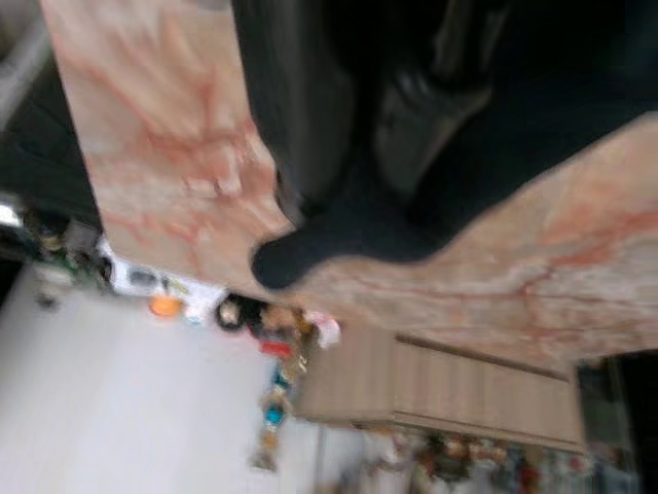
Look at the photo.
Distance between the spot at pixel column 486, row 24 and the spot at pixel column 341, row 125 please
A: 0.8 inches B: 1.4 inches
B
distance from camera to the spot at pixel column 104, row 159?
A: 22.7 inches B: 13.0 inches C: 7.4 inches D: 39.7 inches
B
I'd like the distance from the camera to the spot at pixel column 185, row 193.
A: 7.0 inches B: 58.5 inches C: 14.2 inches D: 28.8 inches
C
How far is the spot at pixel column 457, row 68 from me, looking through this camera?
A: 3.0 inches B: 5.2 inches
A
At what distance from the camera does the spot at pixel column 341, row 125 appear?
A: 1.2 inches B: 2.1 inches C: 3.6 inches
C
